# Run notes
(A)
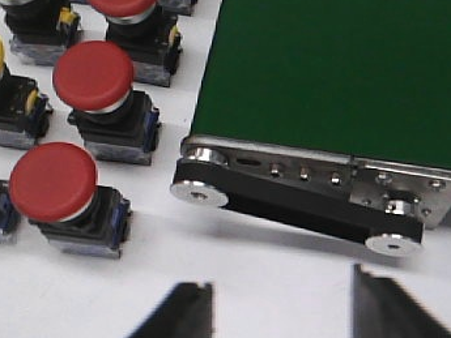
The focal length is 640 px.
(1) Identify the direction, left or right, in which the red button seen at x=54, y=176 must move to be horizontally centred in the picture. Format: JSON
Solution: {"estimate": "right"}
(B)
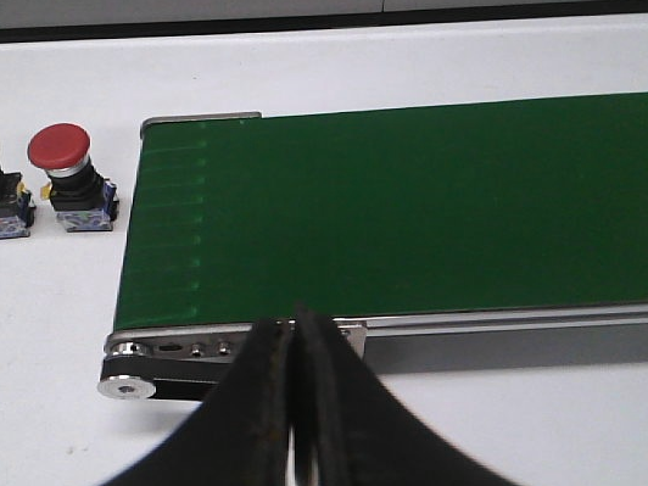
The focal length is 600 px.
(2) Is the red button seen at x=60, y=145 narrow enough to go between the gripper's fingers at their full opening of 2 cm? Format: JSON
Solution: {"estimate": false}
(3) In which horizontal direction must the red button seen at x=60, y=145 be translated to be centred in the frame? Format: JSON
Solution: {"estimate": "right"}
